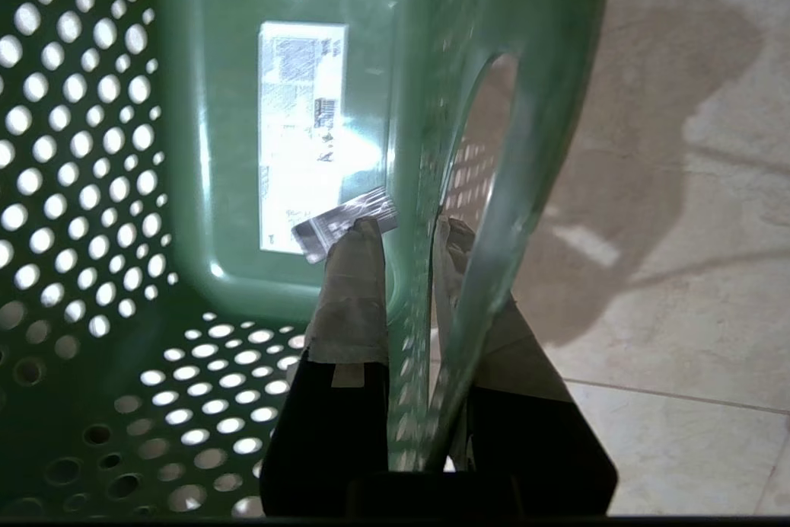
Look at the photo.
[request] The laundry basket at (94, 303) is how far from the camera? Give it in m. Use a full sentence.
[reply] Measured from the camera, the laundry basket at (94, 303) is 0.302m away.
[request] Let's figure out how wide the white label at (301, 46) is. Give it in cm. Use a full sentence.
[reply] The physical width of the white label at (301, 46) comes out to 6.2cm.
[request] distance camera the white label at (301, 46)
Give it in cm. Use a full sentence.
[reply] In camera coordinates, the white label at (301, 46) has a depth of 35.5cm.
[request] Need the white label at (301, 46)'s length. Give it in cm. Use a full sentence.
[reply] In real life, the white label at (301, 46) is about 16.7cm long.
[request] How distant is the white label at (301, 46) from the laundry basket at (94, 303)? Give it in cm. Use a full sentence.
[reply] A straight line from the laundry basket at (94, 303) to the white label at (301, 46) would be 22.0cm long.
